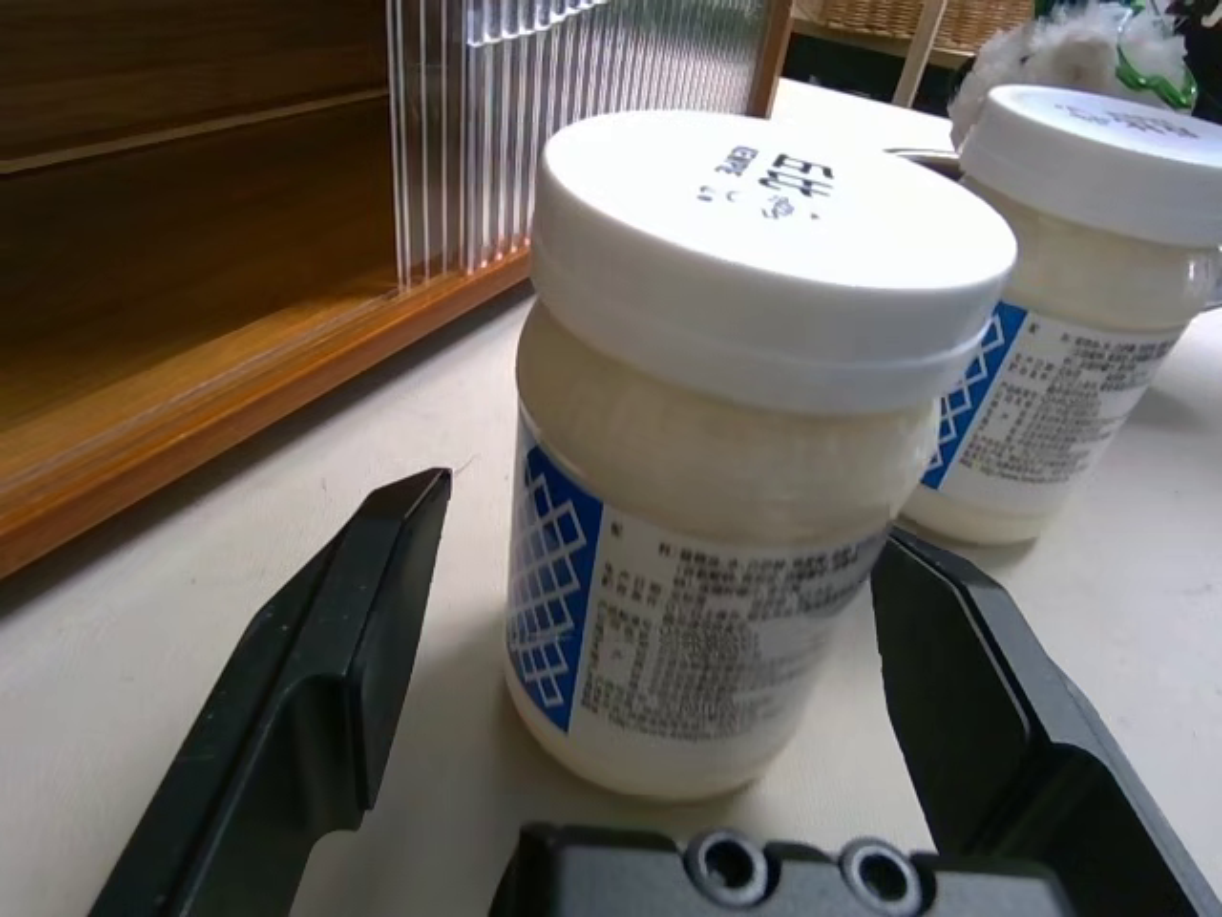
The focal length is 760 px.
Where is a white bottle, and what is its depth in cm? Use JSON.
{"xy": [766, 297], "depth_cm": 7.0}
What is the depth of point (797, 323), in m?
0.071
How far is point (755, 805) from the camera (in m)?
0.124
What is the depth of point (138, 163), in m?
0.301
